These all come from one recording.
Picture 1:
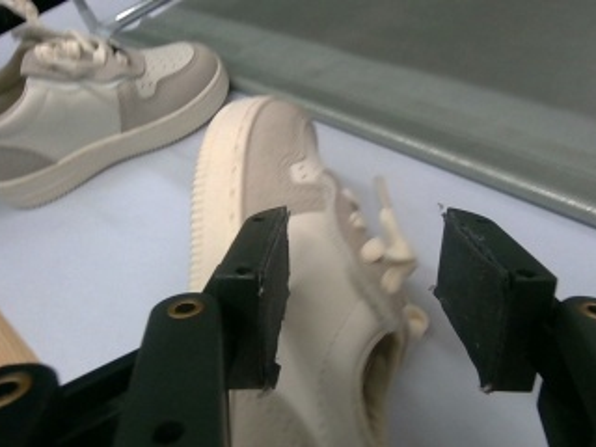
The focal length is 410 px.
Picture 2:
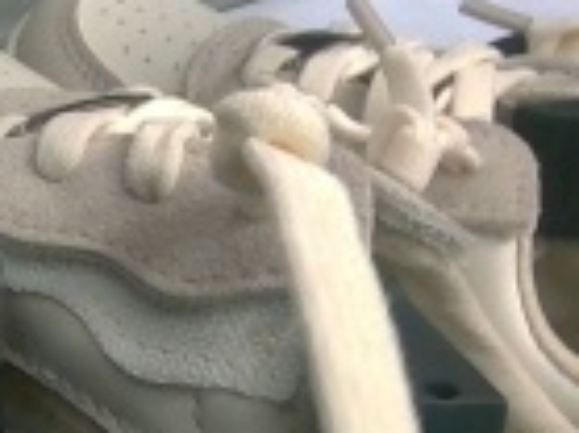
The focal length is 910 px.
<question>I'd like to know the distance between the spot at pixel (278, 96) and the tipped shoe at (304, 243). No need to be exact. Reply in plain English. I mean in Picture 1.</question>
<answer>From the spot at pixel (278, 96) to the tipped shoe at (304, 243) it is 18 centimetres.</answer>
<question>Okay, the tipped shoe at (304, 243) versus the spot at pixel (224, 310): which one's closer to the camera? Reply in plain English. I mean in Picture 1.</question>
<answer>Of the tipped shoe at (304, 243) and the spot at pixel (224, 310), the shallower in depth is the spot at pixel (224, 310).</answer>
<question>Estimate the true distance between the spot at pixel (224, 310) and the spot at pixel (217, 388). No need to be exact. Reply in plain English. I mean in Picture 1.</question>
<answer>The segment joining the spot at pixel (224, 310) and the spot at pixel (217, 388) has a length of 2 centimetres.</answer>
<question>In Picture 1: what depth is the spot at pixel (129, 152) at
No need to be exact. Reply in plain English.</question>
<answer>The spot at pixel (129, 152) appears at a camera distance of 26 centimetres.</answer>
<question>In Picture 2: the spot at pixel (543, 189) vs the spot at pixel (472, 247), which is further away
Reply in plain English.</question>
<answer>Between the spot at pixel (543, 189) and the spot at pixel (472, 247), the greater distance from the camera belongs to the spot at pixel (543, 189).</answer>
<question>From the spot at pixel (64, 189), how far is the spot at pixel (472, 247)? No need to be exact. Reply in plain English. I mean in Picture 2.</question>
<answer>The vector from the spot at pixel (64, 189) to the spot at pixel (472, 247) has a length of 7 centimetres.</answer>
